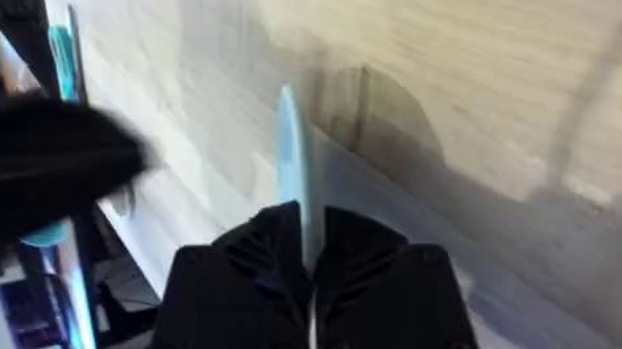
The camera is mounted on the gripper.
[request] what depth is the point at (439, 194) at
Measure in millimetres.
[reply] Its depth is about 205 millimetres.
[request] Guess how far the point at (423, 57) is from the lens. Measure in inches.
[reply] I'd estimate 7.6 inches.
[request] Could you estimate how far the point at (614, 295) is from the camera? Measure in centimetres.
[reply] It's roughly 15.8 centimetres from the lens.
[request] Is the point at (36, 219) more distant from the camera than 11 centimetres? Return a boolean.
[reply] true
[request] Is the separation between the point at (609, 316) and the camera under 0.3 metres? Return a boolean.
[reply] true
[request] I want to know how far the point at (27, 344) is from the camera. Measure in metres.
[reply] Maybe 2.119 metres.
